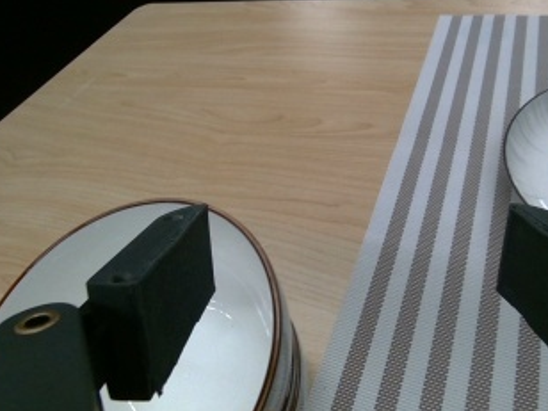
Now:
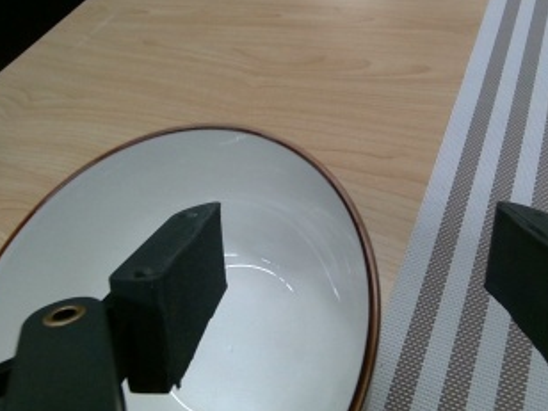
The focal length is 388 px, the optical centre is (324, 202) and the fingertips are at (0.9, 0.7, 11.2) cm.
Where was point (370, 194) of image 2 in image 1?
[318, 238]
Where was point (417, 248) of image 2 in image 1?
[356, 284]
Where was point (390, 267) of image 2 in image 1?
[334, 302]
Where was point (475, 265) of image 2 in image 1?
[405, 298]
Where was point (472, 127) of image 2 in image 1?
[405, 176]
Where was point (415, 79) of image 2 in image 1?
[359, 134]
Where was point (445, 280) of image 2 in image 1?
[379, 315]
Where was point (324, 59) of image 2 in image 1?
[282, 118]
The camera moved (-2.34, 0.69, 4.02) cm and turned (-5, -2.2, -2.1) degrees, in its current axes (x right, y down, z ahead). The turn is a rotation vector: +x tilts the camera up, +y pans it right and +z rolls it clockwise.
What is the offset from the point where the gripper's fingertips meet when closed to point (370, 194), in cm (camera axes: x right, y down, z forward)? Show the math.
Same point in image 1: (318, 238)
Lens distortion: small
With the camera's turn undone = (318, 238) rotated by (5, 2.2, 2.1) degrees = (332, 204)
Parallax in x = 332 - 370 = -38 px
Pixels from centre = 332 - 324 = 8 px
Depth = (focal length * move right - pixels from centre * move ahead) / parallax = (388 * (-2.34) - 8 * 4.02) / (-38) = (-907.92 - 32.16) / (-38) = -940.08 / (-38) = 24.7 cm
Right of the camera = (x - centre x) * depth / focal length = (370 - 324) * 24.7 / 388 = 2.9 cm
Down from the camera = (y - centre y) * depth / focal length = (194 - 202) * 24.7 / 388 = -0.5 cm
Offset = (right, down, depth) - fingertips = (2.9, -0.5, 24.7) - (0.9, 0.7, 11.2) = (2.0, -1.2, 13.5) cm
Between the fingers? no
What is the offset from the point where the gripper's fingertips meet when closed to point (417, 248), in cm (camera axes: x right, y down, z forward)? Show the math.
Same point in image 1: (356, 284)
Lens distortion: small
With the camera's turn undone = (356, 284) rotated by (5, 2.2, 2.1) degrees = (368, 251)
Parallax in x = 368 - 417 = -49 px
Pixels from centre = 368 - 324 = 44 px
Depth = (focal length * move right - pixels from centre * move ahead) / parallax = (388 * (-2.34) - 44 * 4.02) / (-49) = (-907.92 - 176.88) / (-49) = -1084.8 / (-49) = 22.1 cm
Right of the camera = (x - centre x) * depth / focal length = (417 - 324) * 22.1 / 388 = 5.3 cm
Down from the camera = (y - centre y) * depth / focal length = (248 - 202) * 22.1 / 388 = 2.6 cm
Offset = (right, down, depth) - fingertips = (5.3, 2.6, 22.1) - (0.9, 0.7, 11.2) = (4.4, 1.9, 10.9) cm
Between the fingers? no
